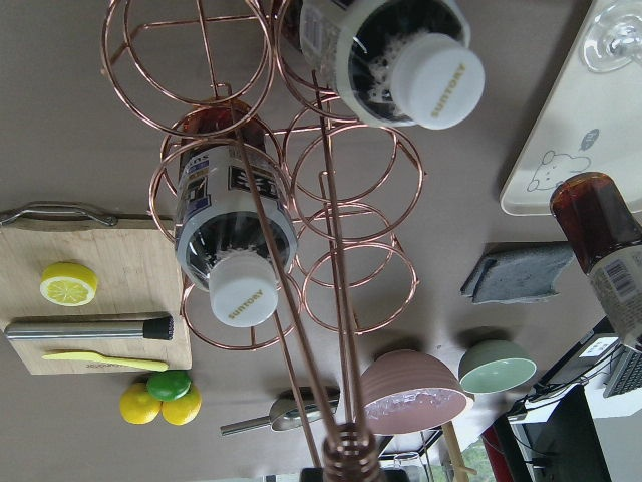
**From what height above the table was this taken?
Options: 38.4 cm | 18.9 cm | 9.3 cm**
38.4 cm

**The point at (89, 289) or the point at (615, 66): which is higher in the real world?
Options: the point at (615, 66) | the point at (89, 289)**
the point at (89, 289)

